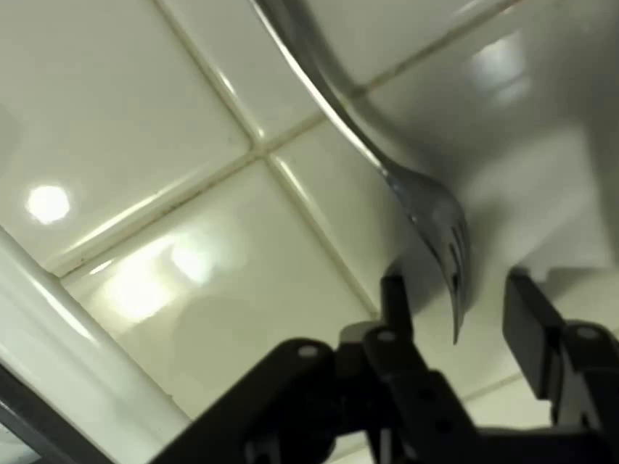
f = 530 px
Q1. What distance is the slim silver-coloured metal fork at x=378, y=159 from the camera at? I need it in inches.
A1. approx. 6.1 inches

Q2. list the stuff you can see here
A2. there's a metal fork, glossy white tiles with grout lines, a black gripper and a rounded white edge in the corner.

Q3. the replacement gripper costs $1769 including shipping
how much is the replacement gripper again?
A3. it costs $1769 including shipping.

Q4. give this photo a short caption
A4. fork on white tiles between gripper fingers

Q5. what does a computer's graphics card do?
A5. it does the processing needed to draw images and video on the screen.

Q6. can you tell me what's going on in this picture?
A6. a metal fork is lying on shiny white tiles, with the black fingers of a gripper on either side of its tines.

